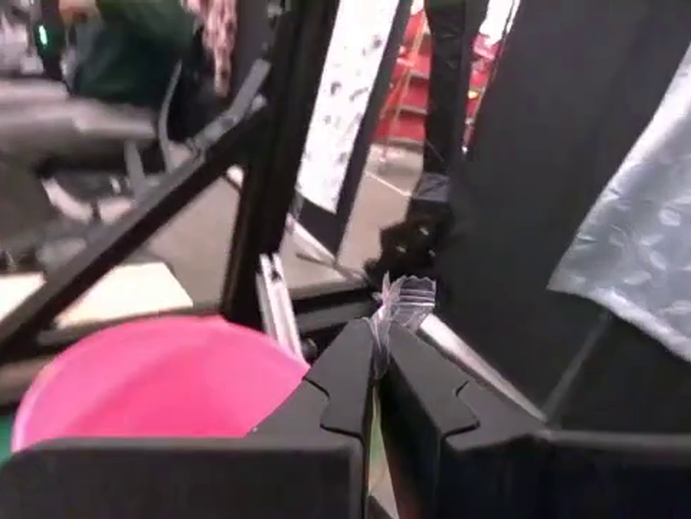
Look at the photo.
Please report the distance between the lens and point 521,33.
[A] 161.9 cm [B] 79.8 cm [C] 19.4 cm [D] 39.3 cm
A
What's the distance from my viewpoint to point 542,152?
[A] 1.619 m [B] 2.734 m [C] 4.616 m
A
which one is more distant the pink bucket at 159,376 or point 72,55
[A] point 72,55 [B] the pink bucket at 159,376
A
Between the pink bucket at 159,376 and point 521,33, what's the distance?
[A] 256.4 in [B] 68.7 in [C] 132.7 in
B
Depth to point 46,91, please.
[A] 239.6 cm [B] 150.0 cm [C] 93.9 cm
B
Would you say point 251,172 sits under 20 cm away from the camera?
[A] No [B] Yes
A
